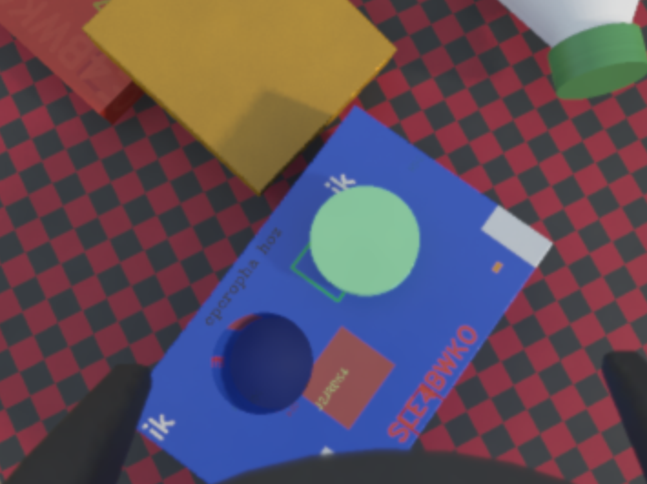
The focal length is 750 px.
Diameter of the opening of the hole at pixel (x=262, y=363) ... 3 centimeters
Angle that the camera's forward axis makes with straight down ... 10°
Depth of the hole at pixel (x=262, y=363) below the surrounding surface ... 3 centimeters
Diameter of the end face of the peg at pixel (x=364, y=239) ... 3 centimeters
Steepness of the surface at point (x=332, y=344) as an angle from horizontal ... 0°
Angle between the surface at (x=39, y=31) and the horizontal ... 0°
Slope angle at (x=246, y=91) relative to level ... 13°
